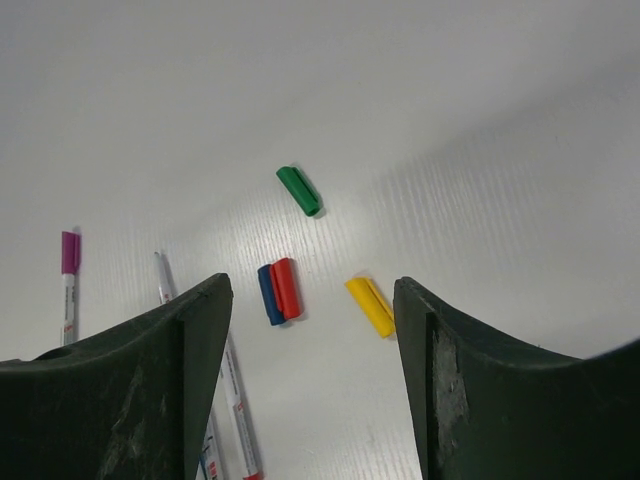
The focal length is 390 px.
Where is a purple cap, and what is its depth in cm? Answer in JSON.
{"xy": [70, 239], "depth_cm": 36.8}
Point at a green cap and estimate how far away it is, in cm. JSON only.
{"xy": [290, 175], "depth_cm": 27.7}
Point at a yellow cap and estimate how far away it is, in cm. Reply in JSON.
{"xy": [361, 287], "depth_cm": 24.5}
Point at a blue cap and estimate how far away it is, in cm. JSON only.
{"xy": [276, 319], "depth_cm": 26.6}
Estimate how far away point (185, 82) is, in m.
0.346
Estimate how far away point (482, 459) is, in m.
0.070
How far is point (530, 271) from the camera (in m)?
0.216
